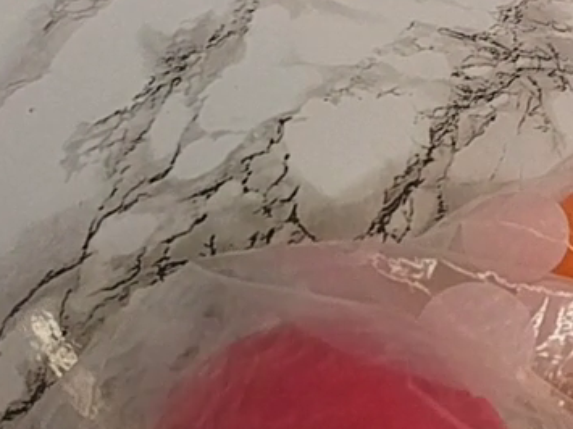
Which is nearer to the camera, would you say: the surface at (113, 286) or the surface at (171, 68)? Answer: the surface at (113, 286)
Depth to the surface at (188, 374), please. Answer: ~13.8 cm
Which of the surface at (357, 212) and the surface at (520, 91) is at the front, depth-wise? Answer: the surface at (357, 212)
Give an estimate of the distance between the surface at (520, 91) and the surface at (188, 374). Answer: ~20.0 cm
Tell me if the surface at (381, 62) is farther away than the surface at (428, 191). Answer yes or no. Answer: yes
